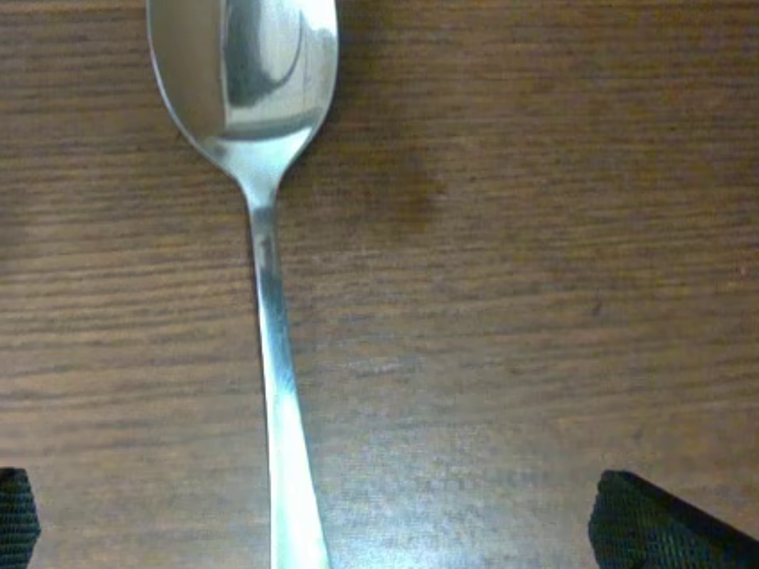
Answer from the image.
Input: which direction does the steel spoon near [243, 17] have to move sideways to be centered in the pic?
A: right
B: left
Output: A
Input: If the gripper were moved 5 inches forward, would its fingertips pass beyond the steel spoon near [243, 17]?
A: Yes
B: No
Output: A
